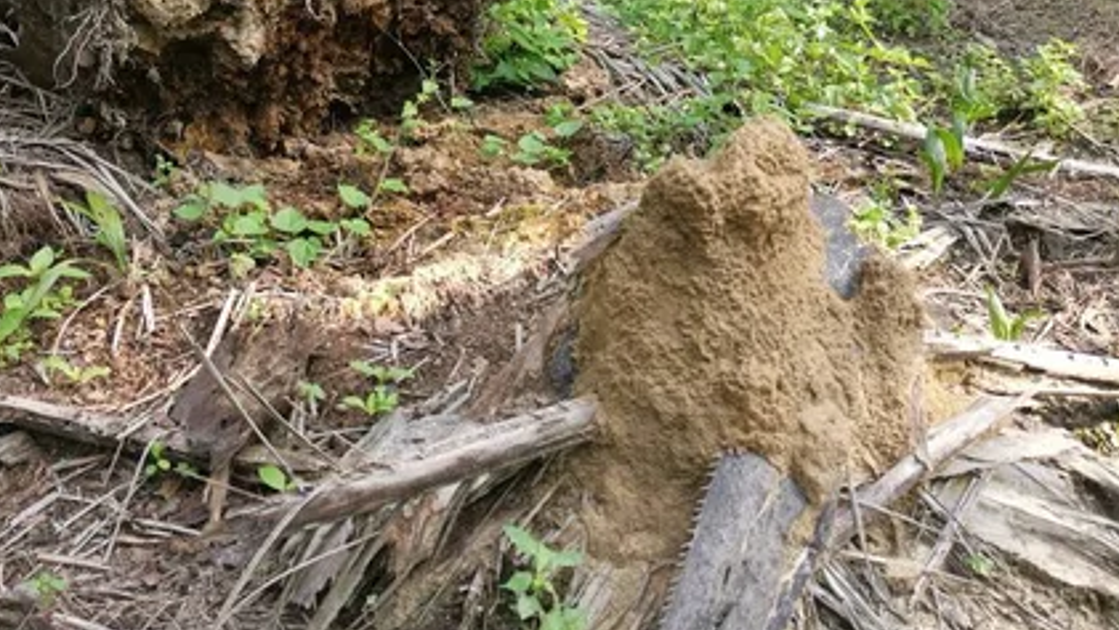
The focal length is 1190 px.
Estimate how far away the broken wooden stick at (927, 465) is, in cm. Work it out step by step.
Edges: (817, 543), (1014, 397)
Actual size ≈ 44.3 cm
Size in pixels = √((1014 - 817)² + (543 - 397)²) = 245 px
Depth = focal length · actual size / size in pixels = 1190 · 44.3 / 245 = 215.2 cm
